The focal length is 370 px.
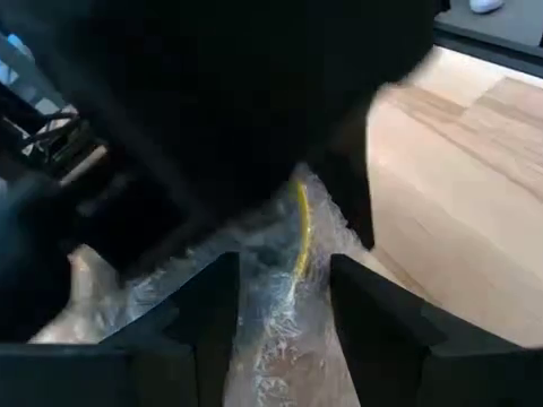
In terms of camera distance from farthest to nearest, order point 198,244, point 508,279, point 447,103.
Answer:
point 447,103 > point 508,279 > point 198,244

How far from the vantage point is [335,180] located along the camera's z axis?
13.1cm

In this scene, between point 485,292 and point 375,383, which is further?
point 485,292

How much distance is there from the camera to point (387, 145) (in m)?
0.232

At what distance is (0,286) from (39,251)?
0.038ft

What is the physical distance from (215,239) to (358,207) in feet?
0.182

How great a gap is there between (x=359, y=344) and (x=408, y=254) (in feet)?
0.374

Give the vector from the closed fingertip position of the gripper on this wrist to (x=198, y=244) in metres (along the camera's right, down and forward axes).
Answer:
(-0.028, -0.008, 0.003)

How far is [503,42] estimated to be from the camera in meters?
0.233

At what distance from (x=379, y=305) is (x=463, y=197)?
0.142 meters

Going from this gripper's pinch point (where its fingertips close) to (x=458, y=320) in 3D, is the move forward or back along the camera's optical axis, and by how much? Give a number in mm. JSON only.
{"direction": "back", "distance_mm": 42}

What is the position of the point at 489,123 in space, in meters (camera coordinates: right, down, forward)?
(0.121, -0.044, 0.209)

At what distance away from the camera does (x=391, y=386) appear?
7.1cm

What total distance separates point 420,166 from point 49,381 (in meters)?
0.212

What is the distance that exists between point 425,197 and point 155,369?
190mm

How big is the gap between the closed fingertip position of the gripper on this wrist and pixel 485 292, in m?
0.106

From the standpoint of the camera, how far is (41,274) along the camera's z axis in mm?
85

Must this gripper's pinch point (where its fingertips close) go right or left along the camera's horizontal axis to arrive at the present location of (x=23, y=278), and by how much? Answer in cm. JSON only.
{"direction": "left", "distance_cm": 6.4}

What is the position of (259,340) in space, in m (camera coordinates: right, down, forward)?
(-0.003, 0.037, 0.099)

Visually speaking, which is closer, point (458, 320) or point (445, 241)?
point (458, 320)

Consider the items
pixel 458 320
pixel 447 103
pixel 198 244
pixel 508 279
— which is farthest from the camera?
pixel 447 103

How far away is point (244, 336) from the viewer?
0.325 feet

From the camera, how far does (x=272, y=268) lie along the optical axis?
108mm

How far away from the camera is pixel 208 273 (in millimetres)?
88

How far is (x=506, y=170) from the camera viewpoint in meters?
0.190

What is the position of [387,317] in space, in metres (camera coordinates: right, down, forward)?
(0.022, 0.022, 0.072)
